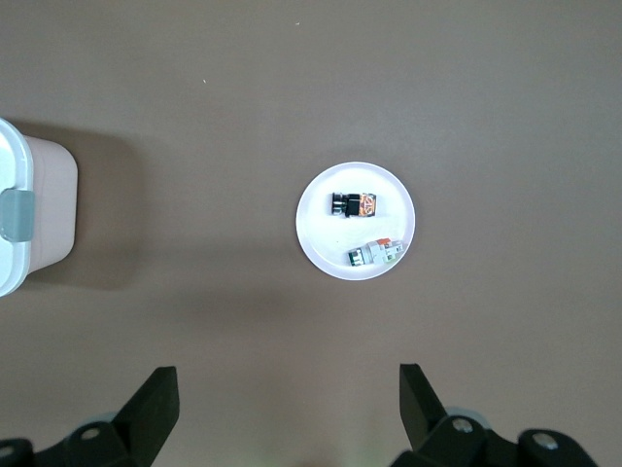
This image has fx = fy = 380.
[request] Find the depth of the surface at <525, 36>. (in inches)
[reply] 21.9 inches
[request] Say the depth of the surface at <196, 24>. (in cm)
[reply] 57.4 centimeters
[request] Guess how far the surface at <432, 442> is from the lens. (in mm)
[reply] 99 millimeters
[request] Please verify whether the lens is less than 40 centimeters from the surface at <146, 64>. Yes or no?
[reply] No
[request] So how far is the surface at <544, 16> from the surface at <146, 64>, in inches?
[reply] 23.9 inches
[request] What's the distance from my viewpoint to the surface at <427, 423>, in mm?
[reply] 114 millimeters
